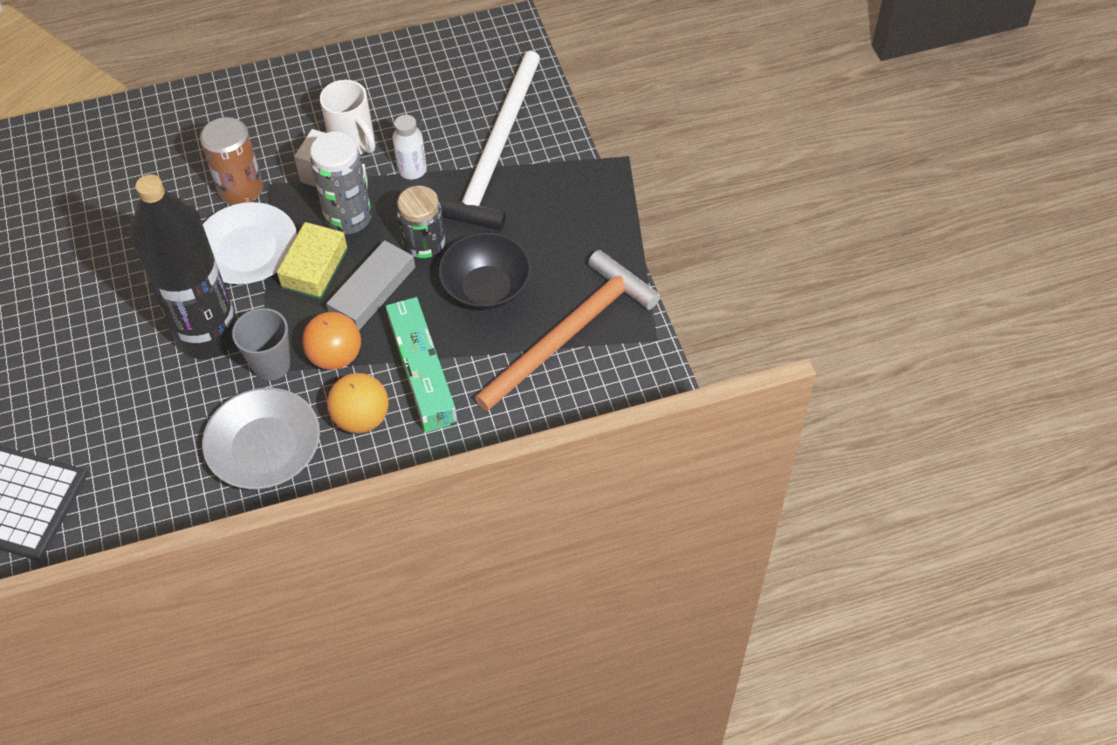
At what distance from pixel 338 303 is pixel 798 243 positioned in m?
1.441

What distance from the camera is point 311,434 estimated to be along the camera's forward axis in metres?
1.837

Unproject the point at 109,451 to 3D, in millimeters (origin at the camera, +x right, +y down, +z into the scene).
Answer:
(-584, 103, 1848)

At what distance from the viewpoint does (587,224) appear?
2039 millimetres

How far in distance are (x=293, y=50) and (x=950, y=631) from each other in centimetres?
203.4

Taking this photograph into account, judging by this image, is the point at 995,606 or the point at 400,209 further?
the point at 995,606

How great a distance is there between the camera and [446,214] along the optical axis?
6.669ft

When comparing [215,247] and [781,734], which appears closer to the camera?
[215,247]

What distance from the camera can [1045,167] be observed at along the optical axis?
320.9cm

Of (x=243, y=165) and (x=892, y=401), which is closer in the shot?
(x=243, y=165)

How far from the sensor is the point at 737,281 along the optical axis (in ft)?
10.008

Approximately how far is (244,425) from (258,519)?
51.8 centimetres

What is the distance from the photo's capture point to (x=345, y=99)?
2106mm

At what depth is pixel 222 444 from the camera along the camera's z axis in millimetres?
1840

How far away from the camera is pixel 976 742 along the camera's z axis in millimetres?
2498

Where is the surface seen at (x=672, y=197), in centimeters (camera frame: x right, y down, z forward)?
(25.5, -39.1, 317.9)

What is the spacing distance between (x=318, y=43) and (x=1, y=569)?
1998 mm
